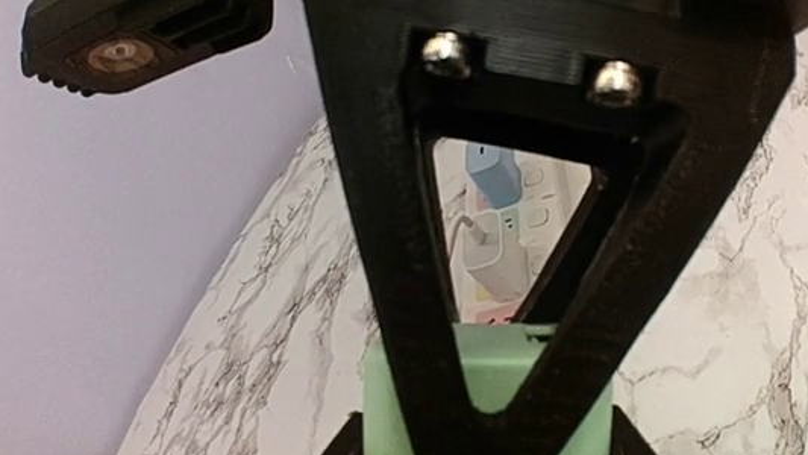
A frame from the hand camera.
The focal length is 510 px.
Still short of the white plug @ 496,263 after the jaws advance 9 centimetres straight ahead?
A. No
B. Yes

B.

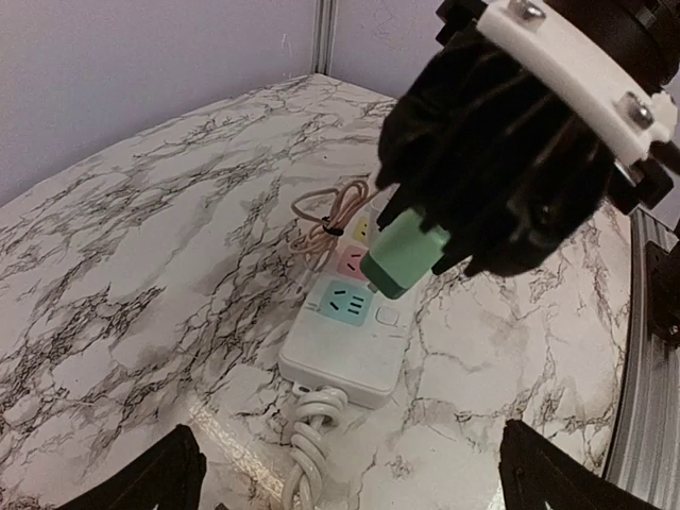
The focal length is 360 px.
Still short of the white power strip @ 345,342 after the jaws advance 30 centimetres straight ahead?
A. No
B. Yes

A.

